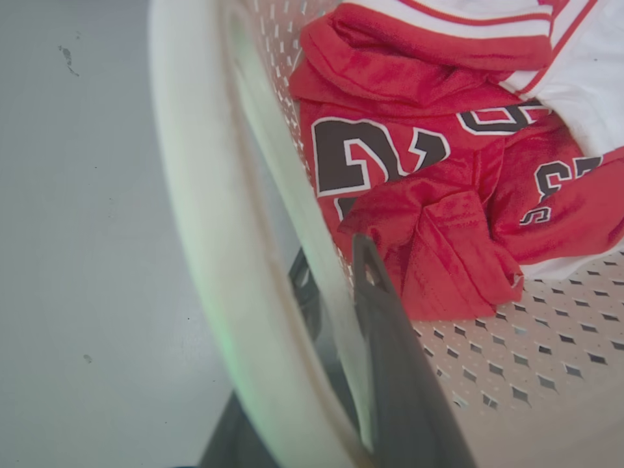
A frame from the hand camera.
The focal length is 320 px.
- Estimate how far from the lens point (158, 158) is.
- 45.4 cm.
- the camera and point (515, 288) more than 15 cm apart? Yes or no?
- Yes.
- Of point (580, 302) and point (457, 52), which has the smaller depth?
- Point (457, 52).
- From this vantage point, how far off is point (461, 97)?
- 18.2 cm.
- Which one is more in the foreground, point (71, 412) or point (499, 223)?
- Point (499, 223).
